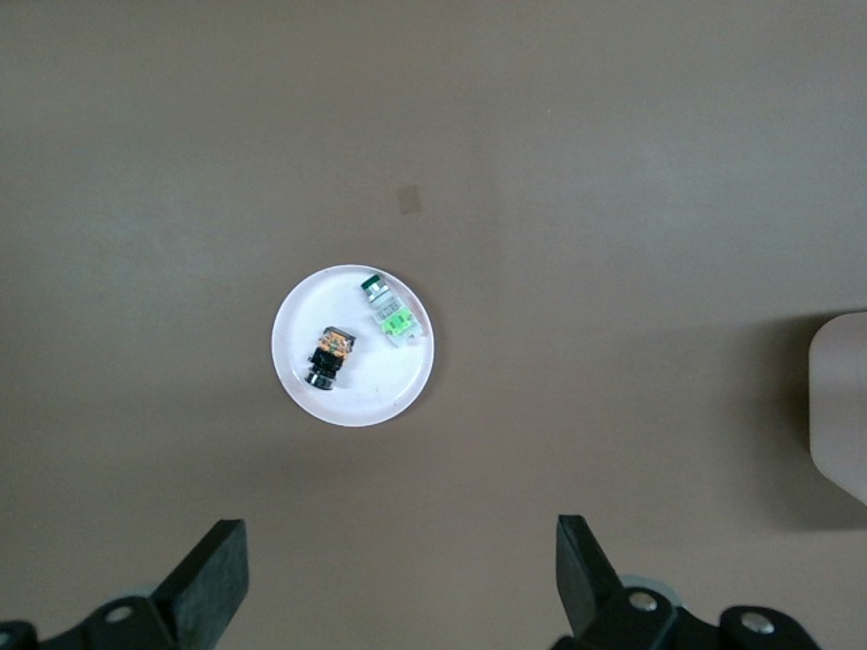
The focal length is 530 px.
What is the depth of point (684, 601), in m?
0.629
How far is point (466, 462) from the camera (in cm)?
62.2
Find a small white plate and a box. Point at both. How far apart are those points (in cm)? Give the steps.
Small white plate: at (369, 396), depth ≈ 61.5 cm
Box: at (843, 406), depth ≈ 52.3 cm
Offset in the image plane ≈ 48.8 cm
Depth offset = 61.5 - 52.3 = 9.2 cm
Straight-line distance = sqrt(offset in the image plane^2 + depth offset^2) = sqrt(48.8^2 + 9.2^2) = 49.7 cm
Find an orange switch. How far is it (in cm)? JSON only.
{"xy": [327, 358], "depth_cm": 58.5}
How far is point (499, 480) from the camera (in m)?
0.622
